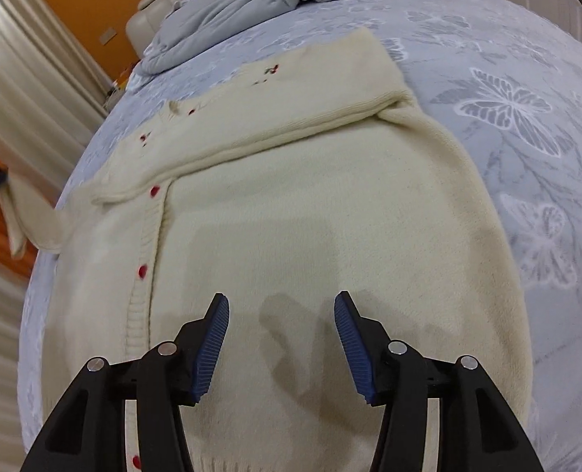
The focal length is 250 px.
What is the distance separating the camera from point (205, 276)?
0.159 metres

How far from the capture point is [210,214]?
0.186 metres

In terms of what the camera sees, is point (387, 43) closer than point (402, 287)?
No

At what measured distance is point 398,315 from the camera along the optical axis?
0.380ft

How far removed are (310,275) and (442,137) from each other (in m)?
0.131

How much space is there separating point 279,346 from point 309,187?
0.102 m

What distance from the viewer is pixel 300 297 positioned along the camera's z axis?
13.4 cm

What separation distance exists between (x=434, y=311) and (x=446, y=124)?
5.83 inches

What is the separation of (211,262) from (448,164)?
0.563 ft

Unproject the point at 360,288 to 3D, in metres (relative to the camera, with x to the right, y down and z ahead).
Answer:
(0.036, 0.027, 0.127)

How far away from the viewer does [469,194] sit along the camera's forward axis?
0.128 metres

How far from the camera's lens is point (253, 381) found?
118 mm

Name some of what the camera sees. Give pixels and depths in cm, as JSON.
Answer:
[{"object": "cardigan", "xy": [321, 215], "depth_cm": 15.5}]

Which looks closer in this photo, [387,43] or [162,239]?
[162,239]

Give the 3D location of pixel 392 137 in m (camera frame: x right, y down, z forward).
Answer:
(0.075, -0.072, 0.168)

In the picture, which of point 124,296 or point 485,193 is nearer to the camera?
point 485,193

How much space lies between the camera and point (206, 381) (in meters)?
0.073

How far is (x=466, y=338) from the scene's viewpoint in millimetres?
99
